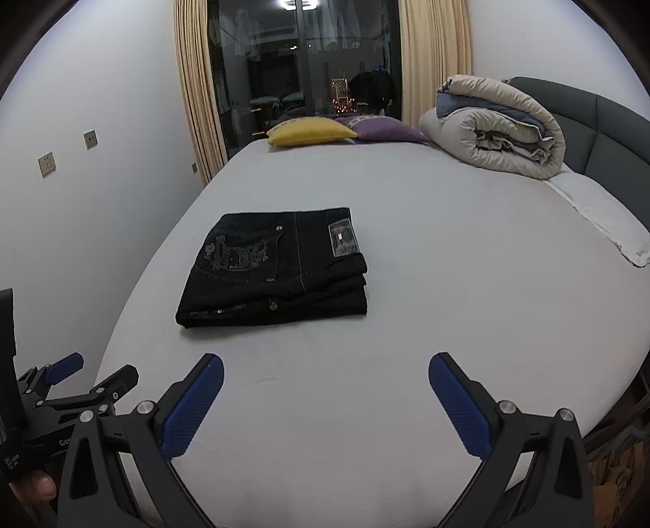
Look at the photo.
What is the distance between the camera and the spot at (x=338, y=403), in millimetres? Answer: 275 mm.
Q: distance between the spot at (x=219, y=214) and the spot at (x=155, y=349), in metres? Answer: 0.432 m.
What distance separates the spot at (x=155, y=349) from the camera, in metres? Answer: 0.328 m.
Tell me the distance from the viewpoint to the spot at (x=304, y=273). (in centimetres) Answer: 38.7 cm.
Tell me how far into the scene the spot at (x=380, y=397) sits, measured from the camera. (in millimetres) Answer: 277 mm.
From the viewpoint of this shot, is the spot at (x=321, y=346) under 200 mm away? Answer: No.
